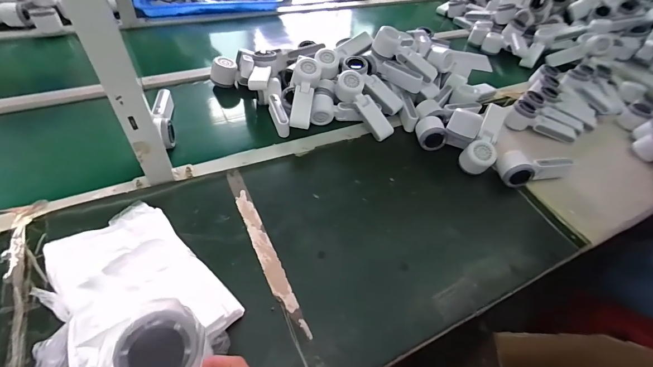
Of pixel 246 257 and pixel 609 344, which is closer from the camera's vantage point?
pixel 246 257

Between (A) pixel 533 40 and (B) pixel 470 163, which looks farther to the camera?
(A) pixel 533 40

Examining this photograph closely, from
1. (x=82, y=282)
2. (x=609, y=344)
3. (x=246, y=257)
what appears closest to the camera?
(x=82, y=282)

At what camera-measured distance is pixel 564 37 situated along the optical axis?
3.406 feet

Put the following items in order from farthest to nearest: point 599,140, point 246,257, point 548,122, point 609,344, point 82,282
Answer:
point 599,140 → point 548,122 → point 609,344 → point 246,257 → point 82,282

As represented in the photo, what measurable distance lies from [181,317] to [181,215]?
295 millimetres

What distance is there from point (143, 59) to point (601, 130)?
137.9cm

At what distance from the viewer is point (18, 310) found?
1.343 ft

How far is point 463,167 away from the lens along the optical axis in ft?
2.166

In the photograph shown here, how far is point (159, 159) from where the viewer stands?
0.525 meters

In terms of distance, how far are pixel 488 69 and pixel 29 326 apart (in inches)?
44.95

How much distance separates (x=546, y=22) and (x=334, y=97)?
860 mm

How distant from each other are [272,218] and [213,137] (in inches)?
12.15

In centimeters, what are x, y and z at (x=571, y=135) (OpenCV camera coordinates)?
(58.1, -11.3, 76.3)

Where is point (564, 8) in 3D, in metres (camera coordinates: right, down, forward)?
(0.781, -0.574, 1.056)

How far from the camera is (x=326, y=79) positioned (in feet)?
2.418

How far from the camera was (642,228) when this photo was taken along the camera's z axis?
731 mm

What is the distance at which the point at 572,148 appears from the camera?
0.698 m

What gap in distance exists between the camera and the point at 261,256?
0.495 m

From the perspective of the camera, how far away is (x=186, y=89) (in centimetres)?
79.4

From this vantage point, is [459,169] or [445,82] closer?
[459,169]

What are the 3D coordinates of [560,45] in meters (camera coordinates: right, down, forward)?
(0.736, -0.435, 1.013)

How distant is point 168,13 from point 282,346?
104.7 centimetres
